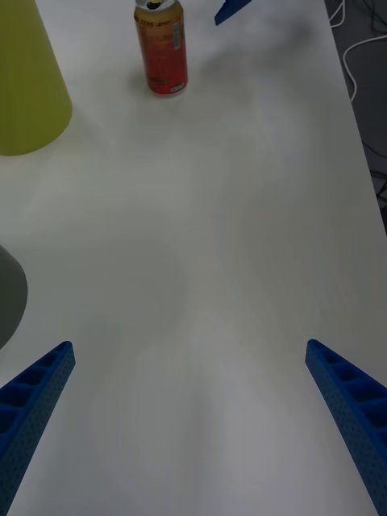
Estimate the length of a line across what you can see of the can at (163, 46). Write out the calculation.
Real span ~ 6.1 cm
Edge pixels: (141, 48), (185, 45)
Apparent span = sqrt((185 - 141)**2 + (48 - 45)**2) = 44 px
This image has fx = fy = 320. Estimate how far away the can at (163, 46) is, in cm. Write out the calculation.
Distance from the camera = focal length * real span / apparent span = 320 * 6.1 / 44 = 44.4 cm
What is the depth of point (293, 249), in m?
0.373
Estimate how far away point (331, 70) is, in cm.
48.9
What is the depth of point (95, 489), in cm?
29.6
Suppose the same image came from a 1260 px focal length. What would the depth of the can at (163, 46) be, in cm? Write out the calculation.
Distance from the camera = focal length * real span / apparent span = 1260 * 6.1 / 44 = 174.7 cm
